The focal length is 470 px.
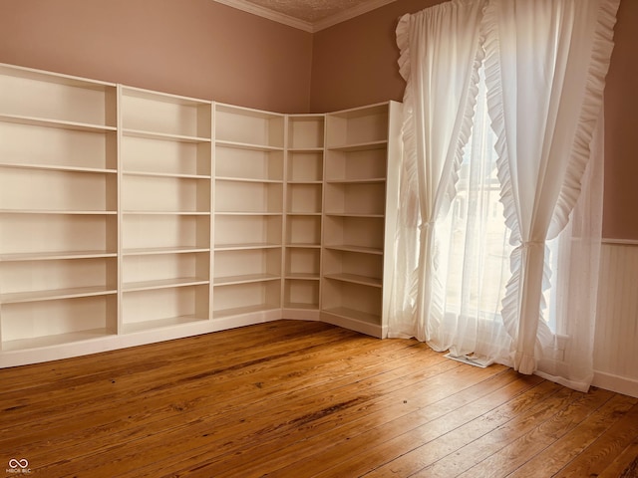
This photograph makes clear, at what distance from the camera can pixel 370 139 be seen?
4.39m

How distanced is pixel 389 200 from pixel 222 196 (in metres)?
1.54

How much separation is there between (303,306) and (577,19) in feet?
10.7

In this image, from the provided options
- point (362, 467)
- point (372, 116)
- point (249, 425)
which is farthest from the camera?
point (372, 116)

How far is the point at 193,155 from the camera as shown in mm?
4164

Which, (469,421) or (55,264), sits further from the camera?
(55,264)

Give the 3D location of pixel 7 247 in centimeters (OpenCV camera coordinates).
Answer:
(-222, 6, 333)

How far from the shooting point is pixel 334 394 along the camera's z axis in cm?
283

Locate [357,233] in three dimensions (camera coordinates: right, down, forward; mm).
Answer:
(372, -53, 4543)

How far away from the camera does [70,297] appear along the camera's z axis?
3.39m

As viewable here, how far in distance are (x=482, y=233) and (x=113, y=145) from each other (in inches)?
114

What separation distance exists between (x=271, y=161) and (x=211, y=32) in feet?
4.25

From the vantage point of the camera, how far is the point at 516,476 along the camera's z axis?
2.02 meters

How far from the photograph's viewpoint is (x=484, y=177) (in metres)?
3.46

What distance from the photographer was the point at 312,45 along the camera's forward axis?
5.09 meters

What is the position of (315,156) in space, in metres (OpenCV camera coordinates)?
(-0.04, -0.83, 4.75)

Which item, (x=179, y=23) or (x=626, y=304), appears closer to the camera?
(x=626, y=304)

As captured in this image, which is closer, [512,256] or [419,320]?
[512,256]

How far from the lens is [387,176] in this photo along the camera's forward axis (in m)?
3.95

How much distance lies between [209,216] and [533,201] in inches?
100

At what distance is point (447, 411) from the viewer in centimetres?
263

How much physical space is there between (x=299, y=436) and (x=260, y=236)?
2.63 m

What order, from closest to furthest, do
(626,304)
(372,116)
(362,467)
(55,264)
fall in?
1. (362,467)
2. (626,304)
3. (55,264)
4. (372,116)
